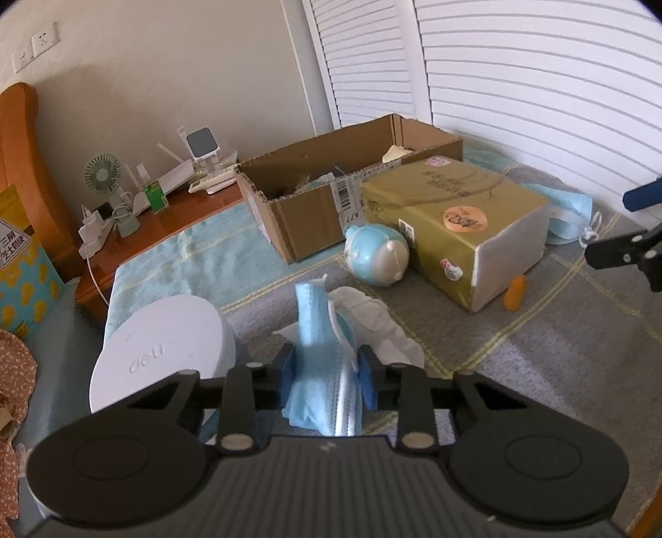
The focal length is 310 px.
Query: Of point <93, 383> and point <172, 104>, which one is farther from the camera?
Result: point <172, 104>
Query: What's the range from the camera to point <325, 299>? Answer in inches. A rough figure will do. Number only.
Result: 6
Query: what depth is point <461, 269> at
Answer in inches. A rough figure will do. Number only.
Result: 7
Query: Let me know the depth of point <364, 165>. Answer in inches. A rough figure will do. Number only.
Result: 16
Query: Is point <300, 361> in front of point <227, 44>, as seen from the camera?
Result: yes
